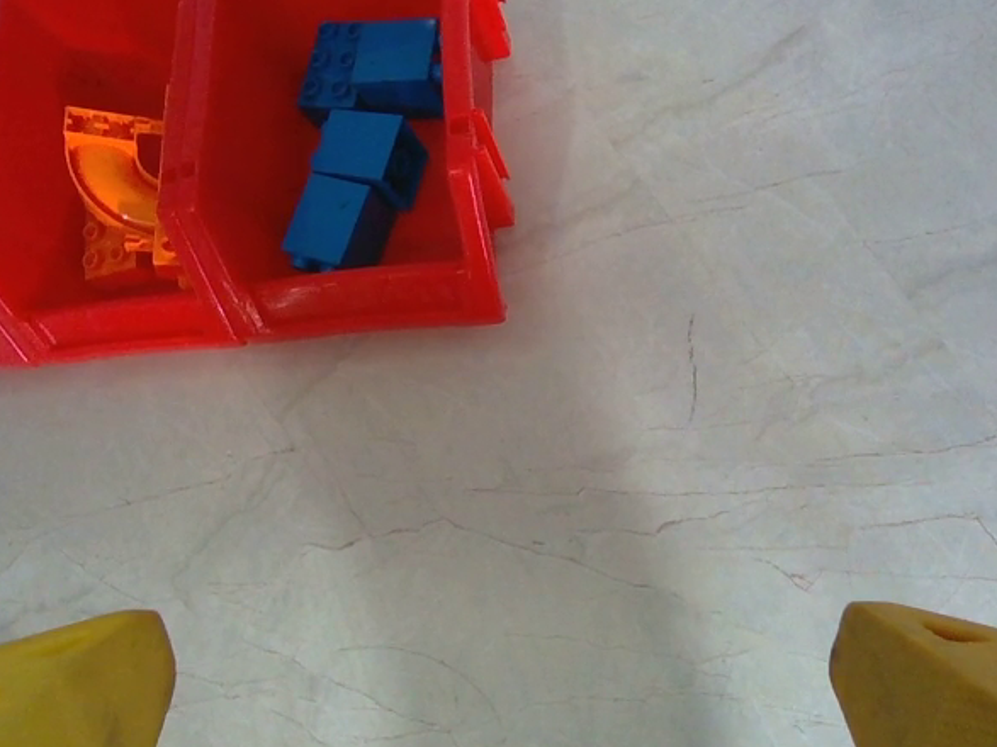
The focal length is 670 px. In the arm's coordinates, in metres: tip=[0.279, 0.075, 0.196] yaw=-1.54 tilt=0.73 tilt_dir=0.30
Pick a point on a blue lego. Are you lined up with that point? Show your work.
Blue lego: at (367, 148)
Where the gripper would land if it went straight down: (608, 587)
Error right in the picture ≈ -0.092 m
Error up in the picture ≈ 0.189 m
Picture right, in the arm's axes = (cos(yaw), sin(yaw)) = (cos(-1.54), sin(-1.54)) = (0.031, -1.000)
Picture up, in the arm's axes = (-sin(yaw), cos(yaw)) = (1.000, 0.031)
Move = error right · picture right + error up · picture up = -0.092 · (0.031, -1.000) + 0.189 · (1.000, 0.031) = (0.186, 0.098) m
Target = tip + move = (0.279, 0.075) + (0.186, 0.098) = (0.465, 0.173) m
Length of the move = √(0.186² + 0.098²) = 0.210 m
Lined up (within 0.02 m)? 0.210 ≥ 0.02, so no
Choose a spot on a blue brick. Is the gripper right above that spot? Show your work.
Blue brick: at (325, 89)
Where the gripper would land if it went straight down: (608, 587)
Error right in the picture ≈ -0.119 m
Error up in the picture ≈ 0.231 m
Picture right, in the arm's axes = (cos(yaw), sin(yaw)) = (cos(-1.54), sin(-1.54)) = (0.031, -1.000)
Picture up, in the arm's axes = (-sin(yaw), cos(yaw)) = (1.000, 0.031)
Move = error right · picture right + error up · picture up = -0.119 · (0.031, -1.000) + 0.231 · (1.000, 0.031) = (0.227, 0.126) m
Target = tip + move = (0.279, 0.075) + (0.227, 0.126) = (0.506, 0.201) m
Length of the move = √(0.227² + 0.126²) = 0.260 m
Lined up (within 0.02 m)? 0.260 ≥ 0.02, so no
